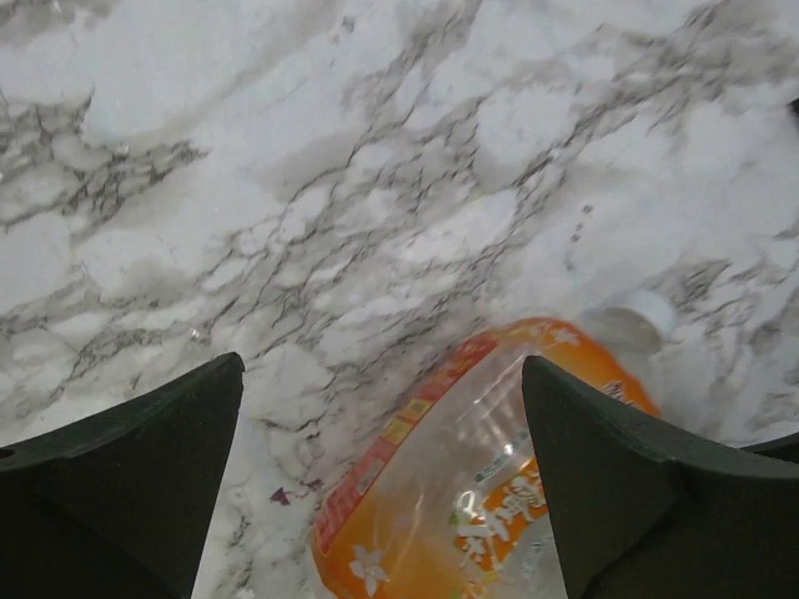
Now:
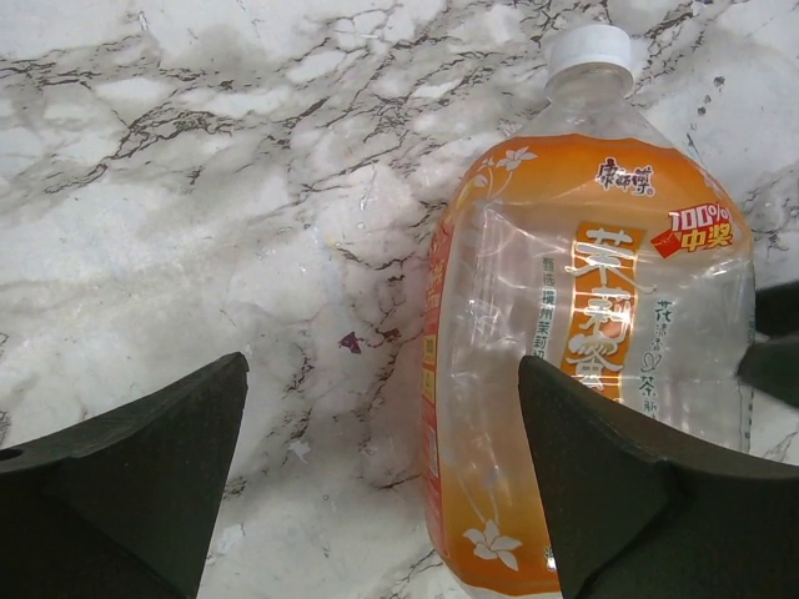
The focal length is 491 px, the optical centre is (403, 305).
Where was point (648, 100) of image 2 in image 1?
[523, 239]
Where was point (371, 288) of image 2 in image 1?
[292, 448]
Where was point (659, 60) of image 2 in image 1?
[528, 204]
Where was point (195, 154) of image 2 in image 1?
[133, 364]
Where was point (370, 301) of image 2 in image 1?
[293, 459]
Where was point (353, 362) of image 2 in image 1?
[285, 513]
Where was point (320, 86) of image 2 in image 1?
[230, 289]
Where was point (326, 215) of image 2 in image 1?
[247, 393]
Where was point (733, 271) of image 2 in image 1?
hidden
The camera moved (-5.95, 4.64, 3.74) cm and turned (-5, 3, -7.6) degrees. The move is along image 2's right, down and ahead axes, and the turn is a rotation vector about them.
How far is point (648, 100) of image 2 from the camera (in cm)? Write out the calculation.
In image 1: (523, 239)
Lens distortion: small
With the camera's turn undone = (523, 239) rotated by (5, -3, 7.6) degrees = (508, 211)
Parallax in x = 508 − 648 = -140 px
Pixels from centre = 508 − 403 = 105 px
Depth = (focal length × move right − pixels from centre × move ahead) / parallax = (491 × (-5.95) − 105 × 3.74) / (-140) = (-2921.45 − 392.7) / (-140) = -3314.15 / (-140) = 23.7 cm
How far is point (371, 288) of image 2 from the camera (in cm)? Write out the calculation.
In image 1: (292, 448)
Lens distortion: small
With the camera's turn undone = (292, 448) rotated by (5, -3, 7.6) degrees = (252, 387)
Parallax in x = 252 − 371 = -119 px
Pixels from centre = 252 − 403 = -151 px
Depth = (focal length × move right − pixels from centre × move ahead) / parallax = (491 × (-5.95) − (-151) × 3.74) / (-119) = (-2921.45 − (-564.74)) / (-119) = -2356.71 / (-119) = 19.8 cm
